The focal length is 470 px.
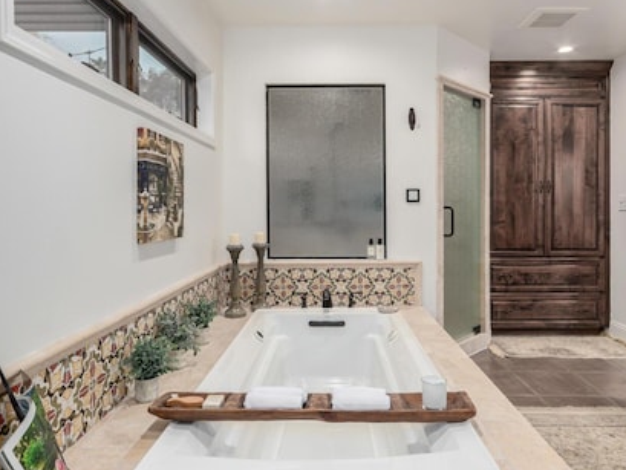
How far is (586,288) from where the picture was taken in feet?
13.9

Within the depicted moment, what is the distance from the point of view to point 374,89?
3106mm

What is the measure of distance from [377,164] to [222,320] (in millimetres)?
1424

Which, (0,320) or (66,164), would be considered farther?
(66,164)

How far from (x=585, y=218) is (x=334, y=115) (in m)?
2.67

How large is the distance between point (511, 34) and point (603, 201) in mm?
1862

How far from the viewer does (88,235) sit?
4.55 feet

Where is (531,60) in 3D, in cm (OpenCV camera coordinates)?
(197, -158, 408)

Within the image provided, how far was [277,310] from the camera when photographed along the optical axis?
9.39ft

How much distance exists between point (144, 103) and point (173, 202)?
46 cm

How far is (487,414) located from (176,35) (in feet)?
6.71

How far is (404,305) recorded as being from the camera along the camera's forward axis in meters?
3.09

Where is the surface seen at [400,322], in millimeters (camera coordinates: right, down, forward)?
(479, 472, 2567)

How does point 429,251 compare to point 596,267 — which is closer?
point 429,251

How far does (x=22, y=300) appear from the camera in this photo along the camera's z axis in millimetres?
1097

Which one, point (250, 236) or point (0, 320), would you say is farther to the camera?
point (250, 236)

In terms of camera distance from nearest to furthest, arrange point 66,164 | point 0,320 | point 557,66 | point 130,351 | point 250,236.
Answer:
point 0,320, point 66,164, point 130,351, point 250,236, point 557,66

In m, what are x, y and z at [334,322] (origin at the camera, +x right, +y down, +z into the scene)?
(0.13, 0.49, 2.70)

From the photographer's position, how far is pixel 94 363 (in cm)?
141

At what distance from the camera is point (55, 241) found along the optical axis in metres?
1.23

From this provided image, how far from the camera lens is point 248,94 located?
3.14 m

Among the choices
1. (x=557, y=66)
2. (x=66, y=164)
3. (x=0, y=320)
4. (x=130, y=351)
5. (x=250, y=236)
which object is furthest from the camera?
(x=557, y=66)

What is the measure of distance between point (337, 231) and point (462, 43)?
5.71ft
